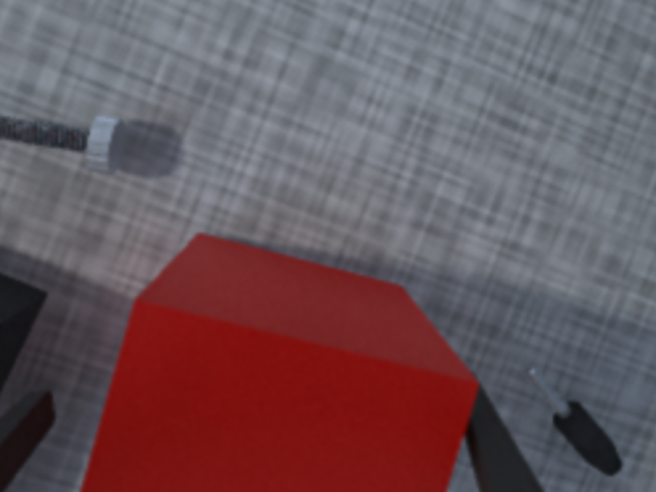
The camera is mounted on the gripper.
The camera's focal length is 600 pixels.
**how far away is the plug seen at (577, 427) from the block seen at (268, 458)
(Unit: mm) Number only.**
105

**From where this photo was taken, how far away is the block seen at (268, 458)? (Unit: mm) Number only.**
102

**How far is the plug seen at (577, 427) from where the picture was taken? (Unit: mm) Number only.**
169

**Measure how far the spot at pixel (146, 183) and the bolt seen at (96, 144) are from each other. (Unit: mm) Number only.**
19

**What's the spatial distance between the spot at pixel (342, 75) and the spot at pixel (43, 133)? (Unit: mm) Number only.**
75

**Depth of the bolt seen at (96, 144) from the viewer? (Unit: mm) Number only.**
143

